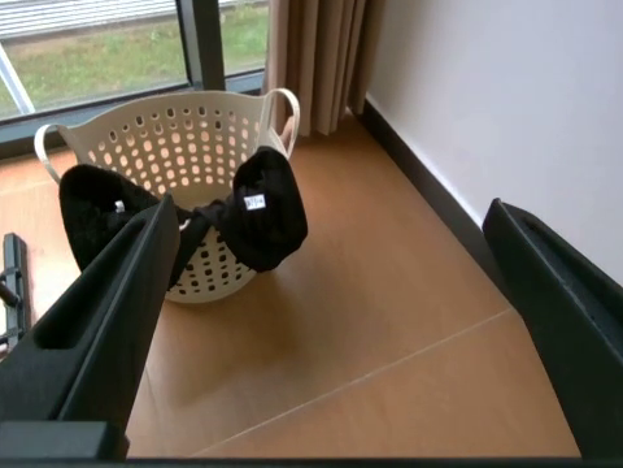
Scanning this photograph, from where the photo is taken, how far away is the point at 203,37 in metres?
1.087

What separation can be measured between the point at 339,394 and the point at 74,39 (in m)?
1.119

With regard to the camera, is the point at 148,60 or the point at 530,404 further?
the point at 148,60

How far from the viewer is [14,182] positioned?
3.624 ft

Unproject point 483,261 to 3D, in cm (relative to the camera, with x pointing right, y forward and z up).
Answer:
(41.6, 102.6, -6.7)

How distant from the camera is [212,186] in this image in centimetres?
106.4

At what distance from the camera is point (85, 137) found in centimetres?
79.0

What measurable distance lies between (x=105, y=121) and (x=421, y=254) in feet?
2.524

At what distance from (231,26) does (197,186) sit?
51.9 cm

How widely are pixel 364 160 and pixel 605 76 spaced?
0.648 metres

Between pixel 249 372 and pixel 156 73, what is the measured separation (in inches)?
37.50

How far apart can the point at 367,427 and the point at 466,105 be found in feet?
2.385

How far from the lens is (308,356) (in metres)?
0.865

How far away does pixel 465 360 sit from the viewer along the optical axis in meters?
0.875

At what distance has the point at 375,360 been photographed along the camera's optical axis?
2.842ft

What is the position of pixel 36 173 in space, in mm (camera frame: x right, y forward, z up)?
(-754, 1130, 166)

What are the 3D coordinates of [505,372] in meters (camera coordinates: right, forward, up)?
(0.396, 0.862, -0.282)

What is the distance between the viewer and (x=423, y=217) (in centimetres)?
112.8

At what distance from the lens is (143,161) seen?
37.17 inches

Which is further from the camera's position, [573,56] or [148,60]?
[148,60]

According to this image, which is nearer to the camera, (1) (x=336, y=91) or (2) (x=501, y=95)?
(2) (x=501, y=95)
